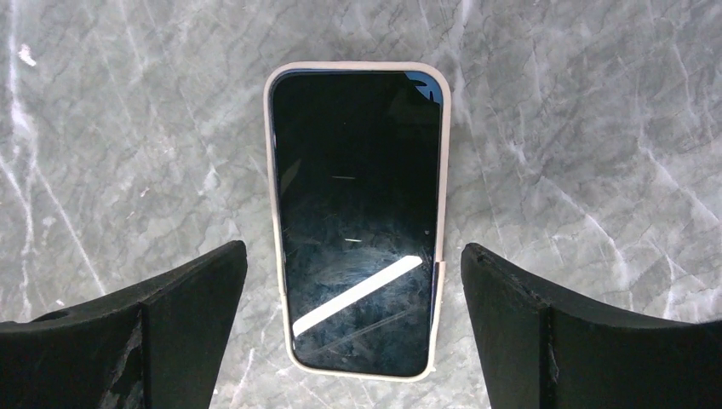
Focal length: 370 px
Find which of the point at (420, 390) and the point at (630, 253) lies farther from the camera.
=> the point at (420, 390)
Find which of the point at (661, 144) and the point at (149, 213) lies farther from the camera.
=> the point at (149, 213)
Find which of the point at (381, 290) and the point at (567, 71) lies farther from the camera.
=> the point at (381, 290)
